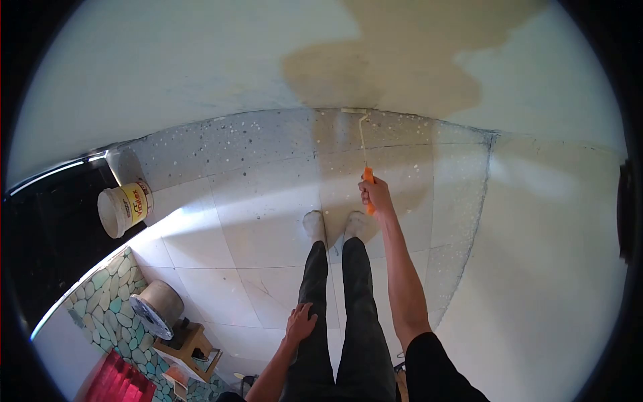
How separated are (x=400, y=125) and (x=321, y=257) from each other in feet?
2.415

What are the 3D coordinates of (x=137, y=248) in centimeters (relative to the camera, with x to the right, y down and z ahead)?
(-153.5, 31.6, 123.0)

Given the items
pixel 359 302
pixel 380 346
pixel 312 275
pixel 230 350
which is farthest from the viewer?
pixel 230 350

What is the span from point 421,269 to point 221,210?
1.273m

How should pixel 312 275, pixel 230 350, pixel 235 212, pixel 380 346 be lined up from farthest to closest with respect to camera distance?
1. pixel 230 350
2. pixel 235 212
3. pixel 312 275
4. pixel 380 346

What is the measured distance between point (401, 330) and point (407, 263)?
0.145 metres

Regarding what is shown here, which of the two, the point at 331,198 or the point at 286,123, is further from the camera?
the point at 331,198

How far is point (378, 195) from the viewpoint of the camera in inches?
19.24

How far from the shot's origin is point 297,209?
1053 mm

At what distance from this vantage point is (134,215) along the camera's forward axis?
0.918 metres

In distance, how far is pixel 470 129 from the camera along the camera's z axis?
0.834 m

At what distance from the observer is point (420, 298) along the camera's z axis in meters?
0.359

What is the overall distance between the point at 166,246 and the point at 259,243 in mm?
806

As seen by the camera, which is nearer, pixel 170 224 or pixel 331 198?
pixel 331 198

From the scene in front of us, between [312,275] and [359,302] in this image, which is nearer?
[359,302]

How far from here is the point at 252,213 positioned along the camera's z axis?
3.522 feet

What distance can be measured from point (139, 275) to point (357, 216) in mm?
1949

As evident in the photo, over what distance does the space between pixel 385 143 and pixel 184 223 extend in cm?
128.3

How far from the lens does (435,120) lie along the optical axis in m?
0.839

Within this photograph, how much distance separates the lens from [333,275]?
0.955 meters

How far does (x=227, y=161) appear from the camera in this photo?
0.986 m

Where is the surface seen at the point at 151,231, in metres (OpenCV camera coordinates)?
(-1.259, 0.149, 1.182)

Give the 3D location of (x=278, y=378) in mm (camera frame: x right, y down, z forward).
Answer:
(-90, 388, 354)
